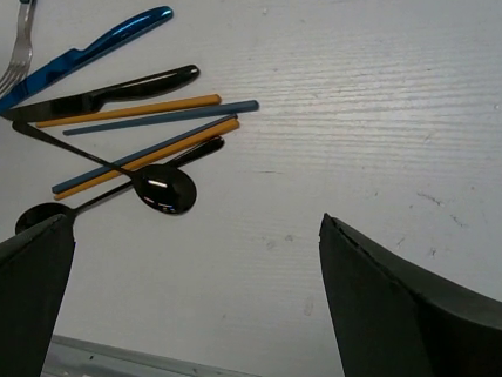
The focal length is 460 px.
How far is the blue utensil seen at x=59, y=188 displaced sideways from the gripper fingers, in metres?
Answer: It comes to 0.139 m to the left.
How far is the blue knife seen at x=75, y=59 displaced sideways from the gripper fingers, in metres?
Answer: It comes to 0.126 m to the left.
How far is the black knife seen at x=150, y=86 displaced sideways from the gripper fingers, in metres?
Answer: It comes to 0.051 m to the left.
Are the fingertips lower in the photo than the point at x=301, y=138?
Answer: Yes.
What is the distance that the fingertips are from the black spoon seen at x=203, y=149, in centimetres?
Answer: Distance is 23.0 cm.
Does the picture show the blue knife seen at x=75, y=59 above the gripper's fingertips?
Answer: Yes.
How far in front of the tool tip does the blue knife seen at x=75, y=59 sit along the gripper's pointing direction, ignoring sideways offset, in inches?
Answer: Close to 10.7 in.
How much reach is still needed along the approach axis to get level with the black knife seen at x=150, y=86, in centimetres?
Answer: Estimated 22.8 cm.
